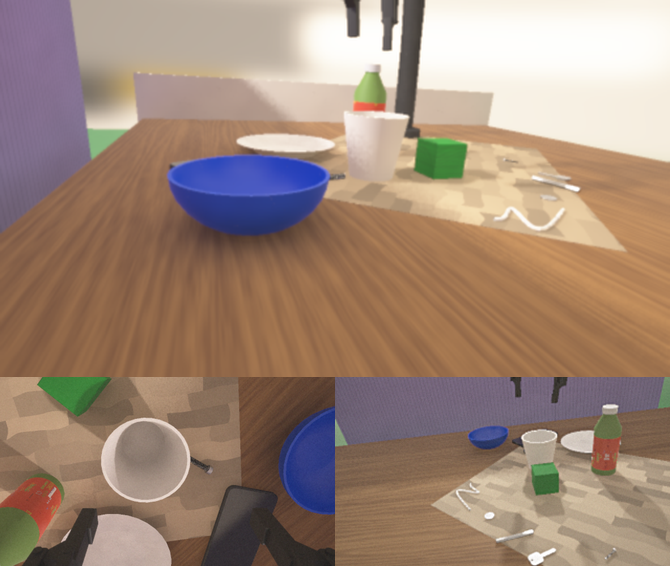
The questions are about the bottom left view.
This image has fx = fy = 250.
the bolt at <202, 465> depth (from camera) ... 33.8 centimetres
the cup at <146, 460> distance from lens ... 33.0 centimetres
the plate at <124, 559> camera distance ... 38.3 centimetres
